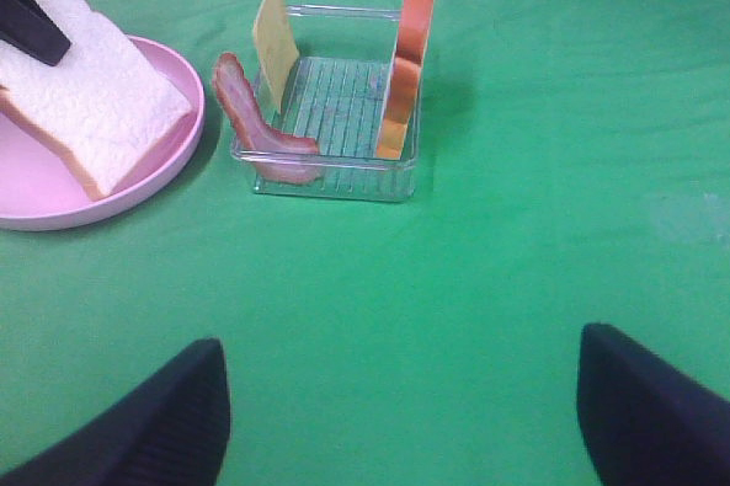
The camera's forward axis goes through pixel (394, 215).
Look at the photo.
Express the bacon strip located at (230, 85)'s location in a fingertip-centered frame whose axes match the camera (x right, y up, z forward). Units: cm.
[-11.3, 12.1, 30.8]
vector from the fingertips to the bread slice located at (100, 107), camera axes (x right, y up, z forward), in cm?
[-21.6, 11.0, 33.7]
